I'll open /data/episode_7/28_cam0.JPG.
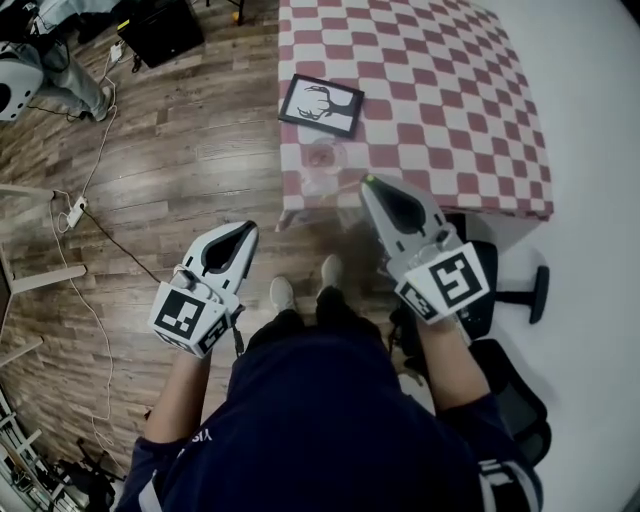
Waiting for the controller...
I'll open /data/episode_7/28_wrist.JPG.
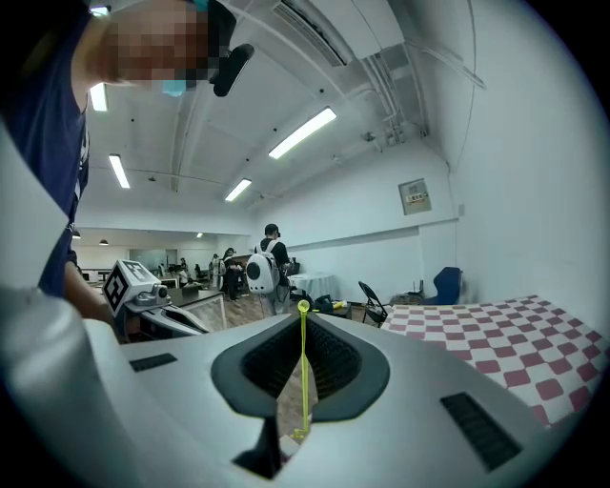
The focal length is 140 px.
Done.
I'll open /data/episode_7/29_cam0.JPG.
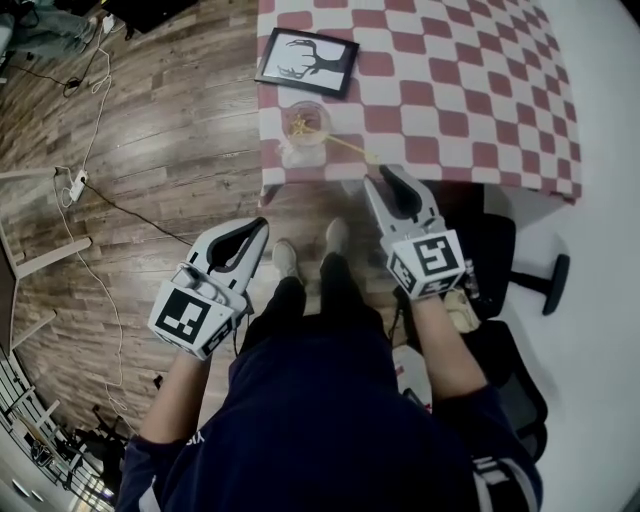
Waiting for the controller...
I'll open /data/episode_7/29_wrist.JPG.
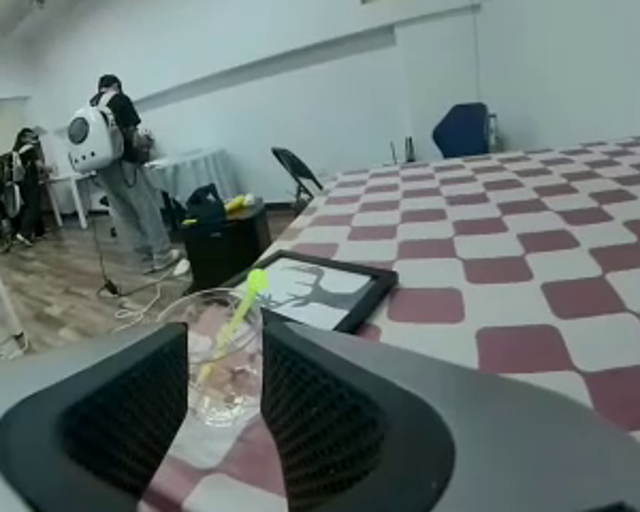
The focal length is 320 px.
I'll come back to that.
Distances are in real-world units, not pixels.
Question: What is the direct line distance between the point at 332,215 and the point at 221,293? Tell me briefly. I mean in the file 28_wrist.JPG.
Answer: Around 2.56 m.

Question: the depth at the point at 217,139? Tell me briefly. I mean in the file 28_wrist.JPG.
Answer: 2.21 m from the camera.

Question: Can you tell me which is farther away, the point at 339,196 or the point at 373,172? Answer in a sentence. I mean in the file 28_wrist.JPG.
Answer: The point at 339,196 is farther.

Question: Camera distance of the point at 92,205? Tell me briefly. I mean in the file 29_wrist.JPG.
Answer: Roughly 3.82 m from the viewpoint.

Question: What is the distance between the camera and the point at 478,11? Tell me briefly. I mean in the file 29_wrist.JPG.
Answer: About 1.94 m.

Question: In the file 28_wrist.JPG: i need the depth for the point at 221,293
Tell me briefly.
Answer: 1.72 m or so.

